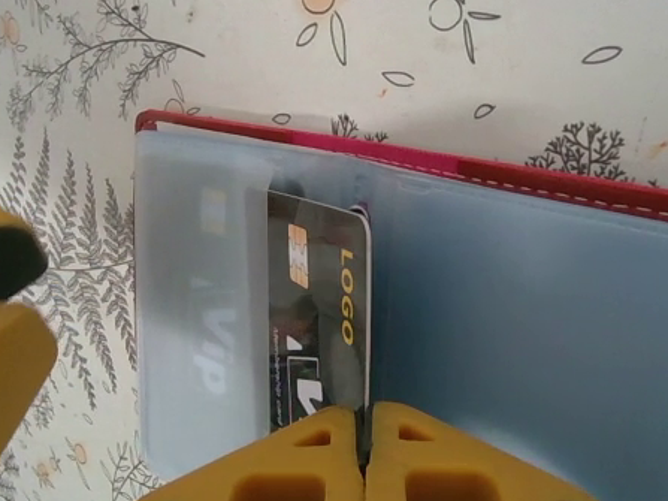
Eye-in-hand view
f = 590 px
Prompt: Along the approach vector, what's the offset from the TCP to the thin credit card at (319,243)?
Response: 2.0 centimeters

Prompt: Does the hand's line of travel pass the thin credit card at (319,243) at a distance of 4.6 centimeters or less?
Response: yes

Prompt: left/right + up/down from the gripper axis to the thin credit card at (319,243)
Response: left by 0.8 centimeters; up by 2.5 centimeters

